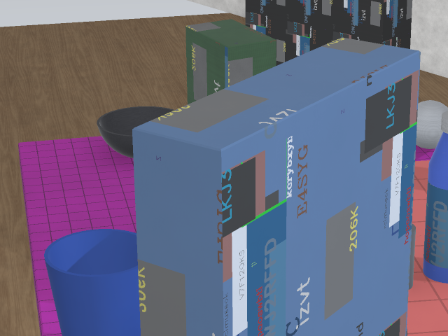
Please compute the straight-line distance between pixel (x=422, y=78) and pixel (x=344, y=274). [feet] 13.6 feet
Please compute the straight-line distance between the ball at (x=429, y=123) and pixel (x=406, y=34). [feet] 0.4 feet
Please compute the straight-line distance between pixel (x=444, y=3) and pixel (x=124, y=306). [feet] 12.8 feet
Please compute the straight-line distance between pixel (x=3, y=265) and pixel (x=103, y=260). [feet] 7.5 feet
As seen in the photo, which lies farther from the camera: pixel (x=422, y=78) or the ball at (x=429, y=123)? pixel (x=422, y=78)
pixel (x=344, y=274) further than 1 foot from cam yes
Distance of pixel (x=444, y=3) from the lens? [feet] 15.2 feet
